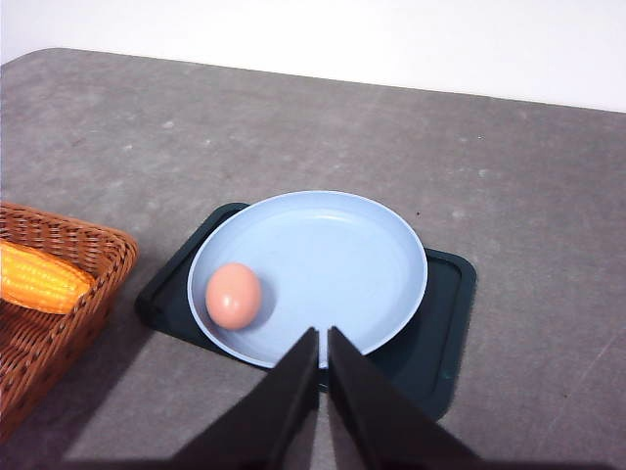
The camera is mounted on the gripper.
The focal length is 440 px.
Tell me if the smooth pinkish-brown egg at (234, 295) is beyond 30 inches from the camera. nope
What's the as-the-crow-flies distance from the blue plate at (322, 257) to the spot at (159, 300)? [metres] 0.147 metres
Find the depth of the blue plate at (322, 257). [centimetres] 40.5 centimetres
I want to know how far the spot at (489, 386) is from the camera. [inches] 12.6 inches
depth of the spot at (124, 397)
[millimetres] 325 millimetres
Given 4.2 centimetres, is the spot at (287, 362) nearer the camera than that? nope
